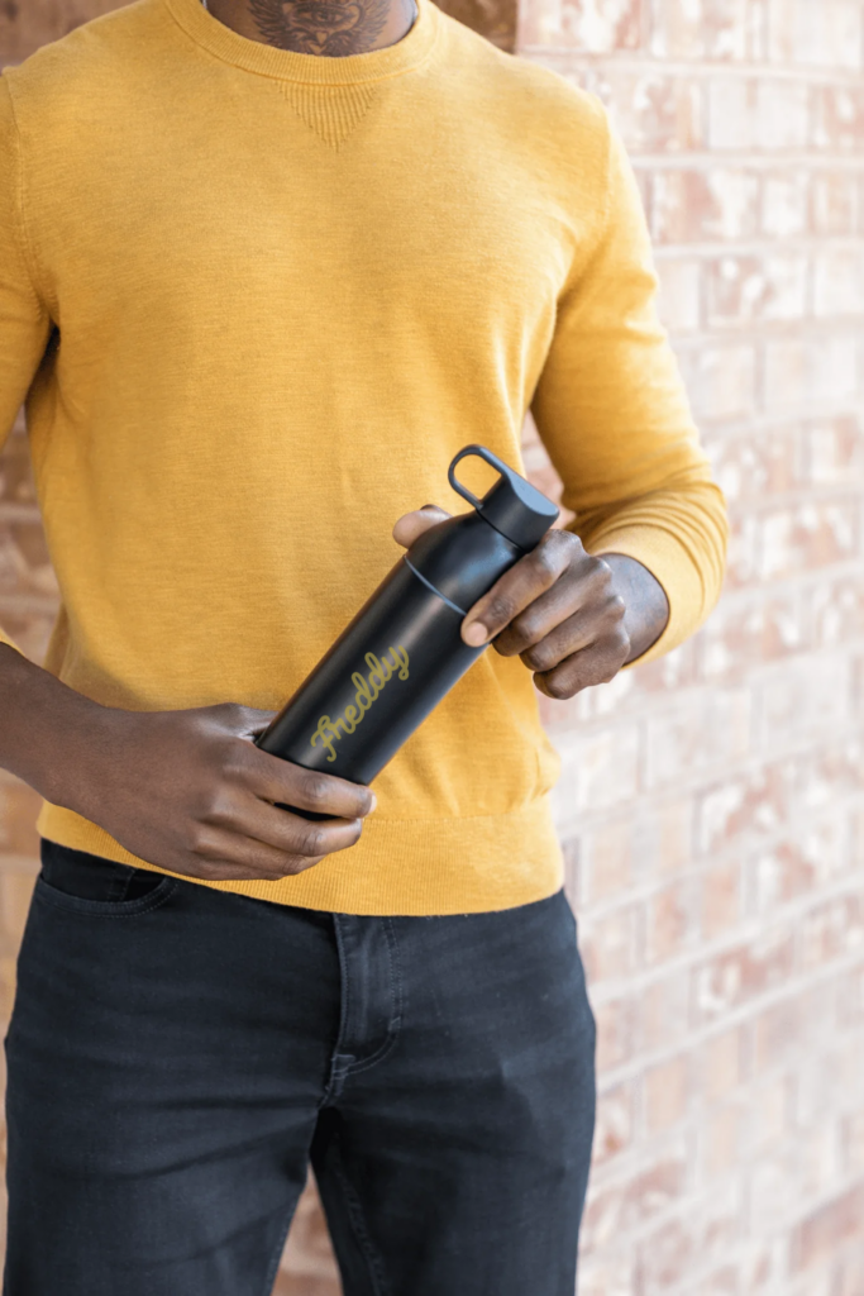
- camera to the sweater cuff near <667, 575> distance pls
Give it in feet. Just the number.
= 5.2
- camera to the ribbed hem near <391, 863> distance pls
Give it in feet. Just the number.
= 5.0
- The brick near <705, 205> closer than 10 feet to the lens?
= Yes.
- Give an estimate of the distance between the sweater cuff near <667, 575> and point <749, 382>. Give it in feet. Just the number.
= 2.0
- Determine whether the black water bottle near <410, 635> is positioned farther from the camera than the sweater sleeve near <630, 419>.
= No.
- Which of the bottle lid and point <749, 382> is at the front, depth-wise?
= bottle lid
- Which one is more distant from the lens: point <696, 805> or point <305, 190>?
= point <696, 805>
- What is the depth value of point <863, 437>? Give it in feet. Just the number.
= 7.7
